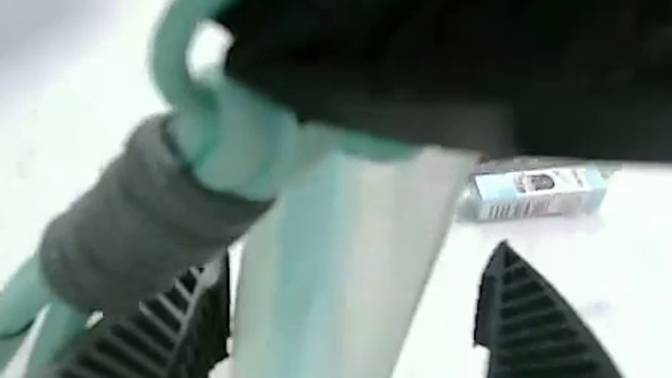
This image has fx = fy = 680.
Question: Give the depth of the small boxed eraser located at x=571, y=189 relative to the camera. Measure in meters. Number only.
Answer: 0.309

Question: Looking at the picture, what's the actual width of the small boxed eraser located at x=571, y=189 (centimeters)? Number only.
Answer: 2.1

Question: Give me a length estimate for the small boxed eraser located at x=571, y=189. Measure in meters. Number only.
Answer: 0.057

